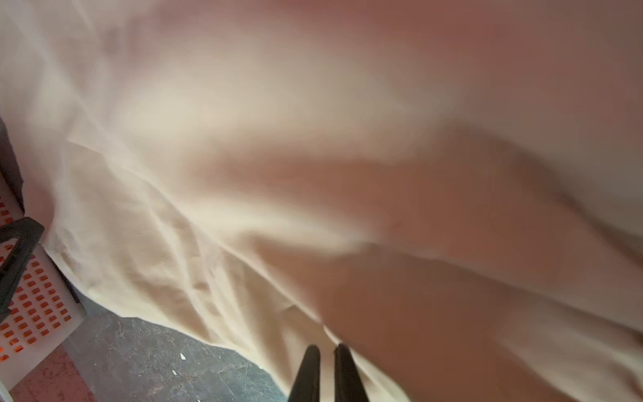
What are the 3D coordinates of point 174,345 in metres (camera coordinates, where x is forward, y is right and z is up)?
(0.298, -0.162, -0.150)

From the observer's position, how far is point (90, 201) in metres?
0.21

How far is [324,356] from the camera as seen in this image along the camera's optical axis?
13.2 centimetres

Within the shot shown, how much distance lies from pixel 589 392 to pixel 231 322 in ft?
0.54

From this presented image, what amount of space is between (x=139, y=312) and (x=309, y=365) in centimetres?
18.8

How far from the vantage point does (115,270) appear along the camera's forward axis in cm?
20.5

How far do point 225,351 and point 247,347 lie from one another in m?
0.11

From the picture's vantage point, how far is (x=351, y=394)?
69 millimetres

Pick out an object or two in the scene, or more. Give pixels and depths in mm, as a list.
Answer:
- basket [37, 308]: 365 mm

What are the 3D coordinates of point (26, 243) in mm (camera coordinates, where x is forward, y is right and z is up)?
(243, -263, -36)

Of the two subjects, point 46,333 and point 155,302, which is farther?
point 46,333

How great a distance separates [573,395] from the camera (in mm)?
103

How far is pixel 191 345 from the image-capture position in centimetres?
27.6

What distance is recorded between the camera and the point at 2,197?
1.209 feet

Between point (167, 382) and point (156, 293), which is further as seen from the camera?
point (167, 382)

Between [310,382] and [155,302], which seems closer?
[310,382]

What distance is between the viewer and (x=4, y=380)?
1.053ft
